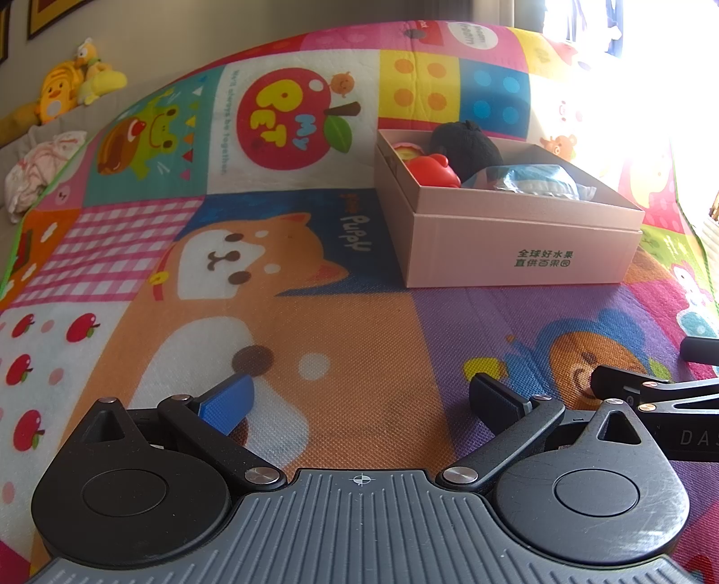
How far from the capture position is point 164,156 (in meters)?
0.334

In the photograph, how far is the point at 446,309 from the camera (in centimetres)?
20.0

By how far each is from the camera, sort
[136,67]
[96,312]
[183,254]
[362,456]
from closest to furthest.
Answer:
[362,456], [96,312], [183,254], [136,67]

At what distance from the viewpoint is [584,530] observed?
0.038 m

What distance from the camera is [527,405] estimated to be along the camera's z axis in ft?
0.293

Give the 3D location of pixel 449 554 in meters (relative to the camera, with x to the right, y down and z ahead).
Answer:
(0.014, 0.041, 0.040)

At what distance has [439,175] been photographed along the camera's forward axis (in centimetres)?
22.2

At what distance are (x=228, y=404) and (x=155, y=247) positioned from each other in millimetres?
225

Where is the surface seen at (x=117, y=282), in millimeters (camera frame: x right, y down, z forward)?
(-198, -11, 221)

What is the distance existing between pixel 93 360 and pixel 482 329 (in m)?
0.240

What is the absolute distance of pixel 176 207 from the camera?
1.082 feet

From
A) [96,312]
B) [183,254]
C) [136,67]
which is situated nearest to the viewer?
[96,312]

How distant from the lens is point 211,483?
2.19 inches

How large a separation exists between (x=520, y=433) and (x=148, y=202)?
0.427m

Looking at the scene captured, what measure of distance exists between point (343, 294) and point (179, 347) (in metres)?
0.106

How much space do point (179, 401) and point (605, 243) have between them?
0.269 m

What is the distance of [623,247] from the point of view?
0.199 m

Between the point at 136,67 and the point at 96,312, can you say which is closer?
the point at 96,312

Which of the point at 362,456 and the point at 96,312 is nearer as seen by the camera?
the point at 362,456

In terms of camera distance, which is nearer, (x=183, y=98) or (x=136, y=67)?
(x=183, y=98)

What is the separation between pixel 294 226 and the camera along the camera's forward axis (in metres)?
0.286

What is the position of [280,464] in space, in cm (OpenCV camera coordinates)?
(-3.3, 6.9, 12.3)

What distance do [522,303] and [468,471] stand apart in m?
0.169
